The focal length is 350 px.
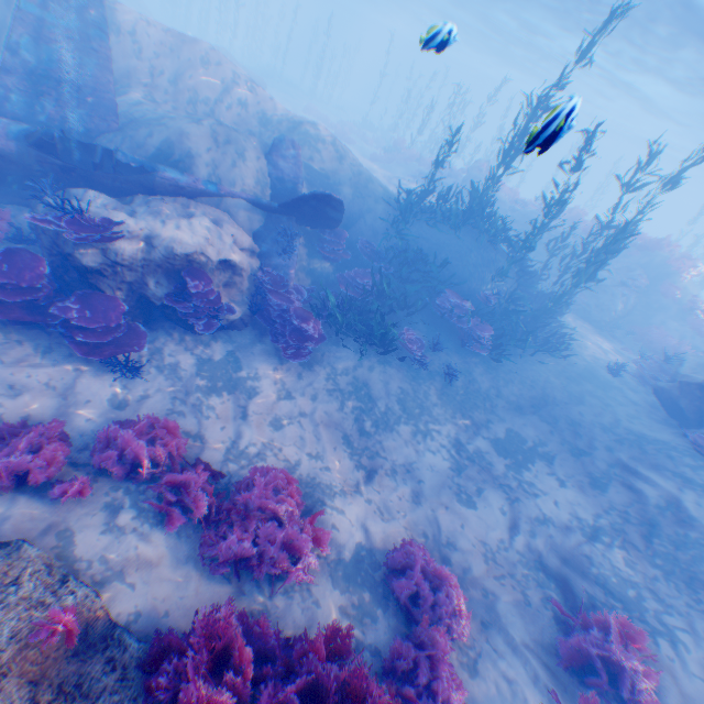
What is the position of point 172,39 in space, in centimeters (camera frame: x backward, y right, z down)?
(-1243, -635, -1105)

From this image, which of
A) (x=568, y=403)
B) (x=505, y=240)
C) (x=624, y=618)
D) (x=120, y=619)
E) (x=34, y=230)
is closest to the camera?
(x=120, y=619)

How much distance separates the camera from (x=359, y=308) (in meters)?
11.3

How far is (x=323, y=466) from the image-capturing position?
302 inches

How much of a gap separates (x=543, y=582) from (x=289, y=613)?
484 cm

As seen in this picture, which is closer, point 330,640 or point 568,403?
point 330,640

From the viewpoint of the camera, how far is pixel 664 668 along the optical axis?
18.6 feet

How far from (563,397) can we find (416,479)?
5.82m

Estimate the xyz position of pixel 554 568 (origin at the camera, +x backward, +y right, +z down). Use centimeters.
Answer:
(-684, 394, 420)

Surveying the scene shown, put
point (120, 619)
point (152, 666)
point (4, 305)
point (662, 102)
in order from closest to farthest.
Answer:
point (152, 666) < point (120, 619) < point (4, 305) < point (662, 102)

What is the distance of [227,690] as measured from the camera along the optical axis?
3.40 m

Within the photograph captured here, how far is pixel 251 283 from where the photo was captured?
9453 millimetres

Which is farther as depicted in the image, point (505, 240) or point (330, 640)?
point (505, 240)

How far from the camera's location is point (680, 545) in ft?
23.5

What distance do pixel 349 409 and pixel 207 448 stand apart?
3.58 meters

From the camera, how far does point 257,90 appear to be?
13539 millimetres

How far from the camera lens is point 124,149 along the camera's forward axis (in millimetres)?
9594

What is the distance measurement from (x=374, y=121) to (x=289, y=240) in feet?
173

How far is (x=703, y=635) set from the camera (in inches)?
237

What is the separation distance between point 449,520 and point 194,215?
30.9ft

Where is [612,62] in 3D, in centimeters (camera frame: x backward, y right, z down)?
(-2741, 2025, -2257)

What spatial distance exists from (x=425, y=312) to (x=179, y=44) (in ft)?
42.2

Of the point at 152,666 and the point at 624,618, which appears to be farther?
the point at 624,618
